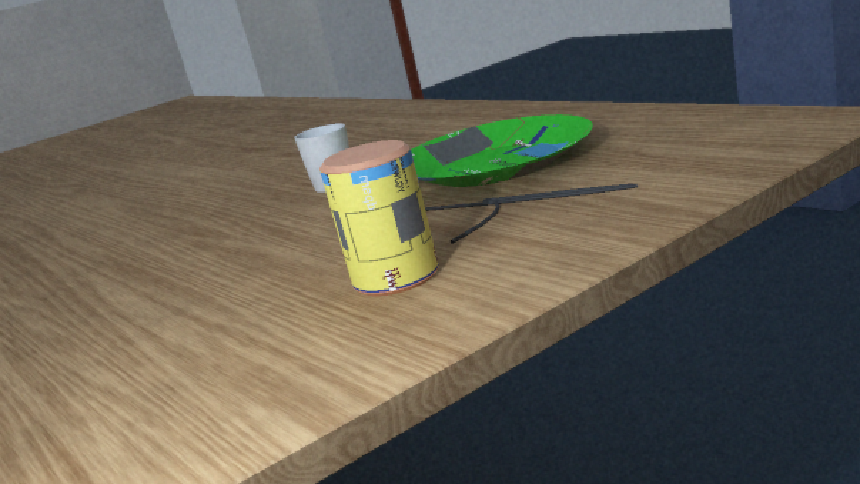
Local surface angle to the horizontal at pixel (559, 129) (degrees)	30
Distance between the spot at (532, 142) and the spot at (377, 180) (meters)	0.43
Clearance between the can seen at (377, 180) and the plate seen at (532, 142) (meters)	0.16
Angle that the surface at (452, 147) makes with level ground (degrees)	29
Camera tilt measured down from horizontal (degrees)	18
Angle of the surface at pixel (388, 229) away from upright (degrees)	0
